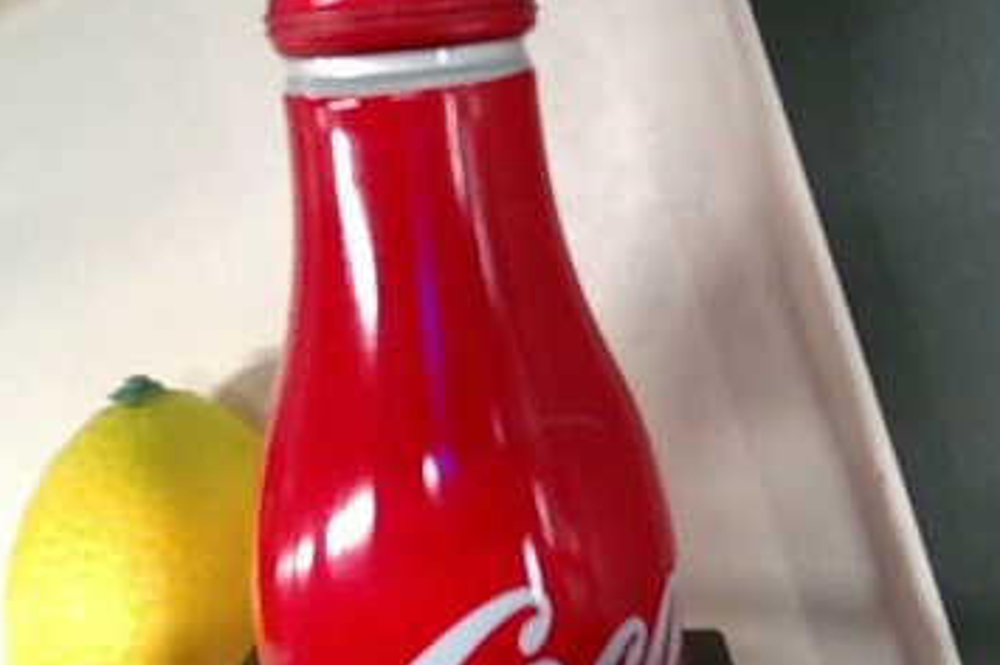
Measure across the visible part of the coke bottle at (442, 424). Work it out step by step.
Physical size ≈ 4.0 cm
Opposite edges: (270, 432), (636, 416)
Size in pixels = √((636 - 270)² + (432 - 416)²) = 366 px
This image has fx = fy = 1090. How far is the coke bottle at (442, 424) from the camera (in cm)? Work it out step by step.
Distance from the camera = focal length × physical size / size in pixels = 1090 × 4.0 / 366 = 11.9 cm
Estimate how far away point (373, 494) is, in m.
0.110
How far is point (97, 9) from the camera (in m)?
0.201
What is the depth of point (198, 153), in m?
0.199
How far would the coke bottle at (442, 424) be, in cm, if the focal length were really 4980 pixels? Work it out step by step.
Distance from the camera = focal length × physical size / size in pixels = 4980 × 4.0 / 366 = 54.4 cm
